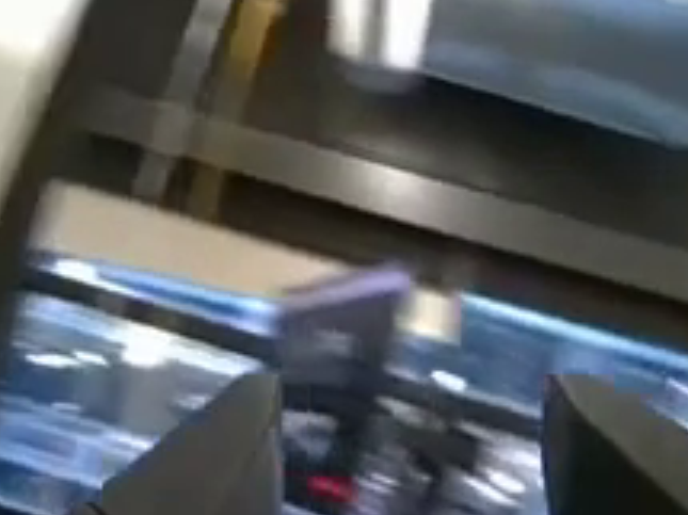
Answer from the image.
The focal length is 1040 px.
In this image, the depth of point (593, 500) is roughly 90 mm.
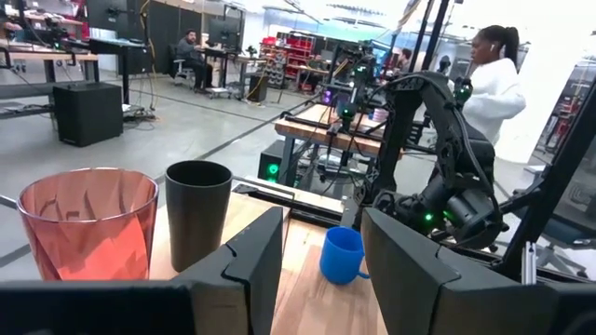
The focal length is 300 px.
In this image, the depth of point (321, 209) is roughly 872 mm.
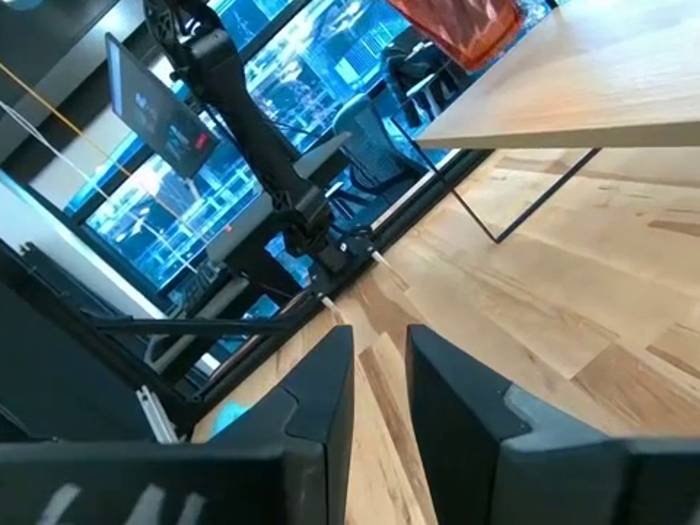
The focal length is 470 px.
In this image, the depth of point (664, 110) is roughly 187 mm.
